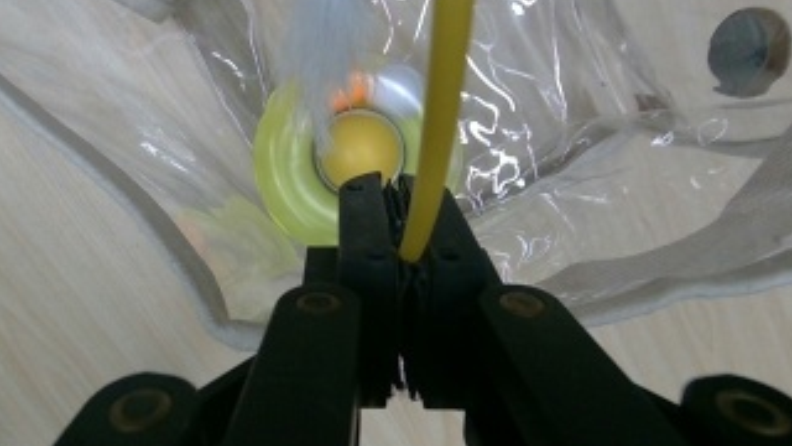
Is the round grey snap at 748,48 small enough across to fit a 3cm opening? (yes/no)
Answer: no
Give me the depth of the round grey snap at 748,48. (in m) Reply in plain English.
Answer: The distance between the lens and the round grey snap at 748,48 is 0.305m.
